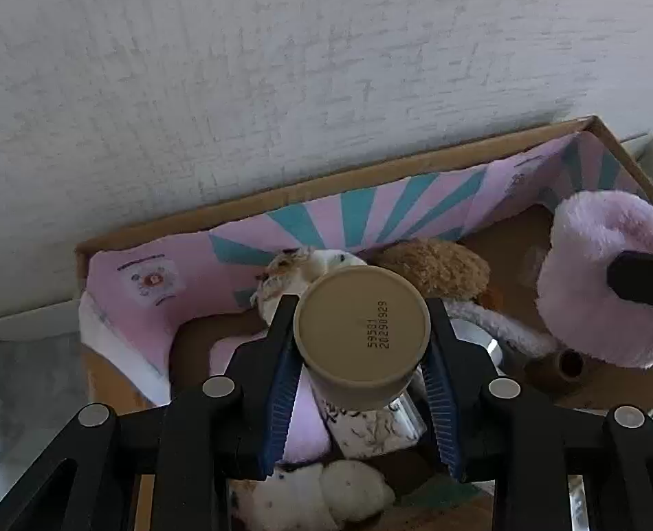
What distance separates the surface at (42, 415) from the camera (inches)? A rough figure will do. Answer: Roughly 9 inches from the viewpoint.
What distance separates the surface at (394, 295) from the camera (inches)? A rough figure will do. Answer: Roughly 4 inches from the viewpoint.
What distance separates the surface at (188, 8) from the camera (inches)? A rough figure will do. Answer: Roughly 5 inches from the viewpoint.
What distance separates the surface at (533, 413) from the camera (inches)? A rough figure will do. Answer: Roughly 3 inches from the viewpoint.
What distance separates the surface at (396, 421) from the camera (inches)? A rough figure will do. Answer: Roughly 8 inches from the viewpoint.
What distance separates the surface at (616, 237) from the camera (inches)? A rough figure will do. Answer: Roughly 5 inches from the viewpoint.
